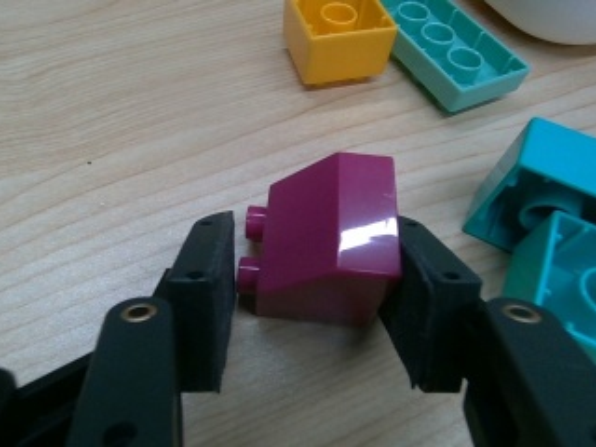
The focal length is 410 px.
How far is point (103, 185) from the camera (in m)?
0.127
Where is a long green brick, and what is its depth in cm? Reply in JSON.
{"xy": [451, 49], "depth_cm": 14.9}
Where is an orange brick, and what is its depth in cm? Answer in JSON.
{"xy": [336, 34], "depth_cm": 13.3}
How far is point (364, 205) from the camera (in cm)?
7.9
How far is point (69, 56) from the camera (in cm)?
15.9
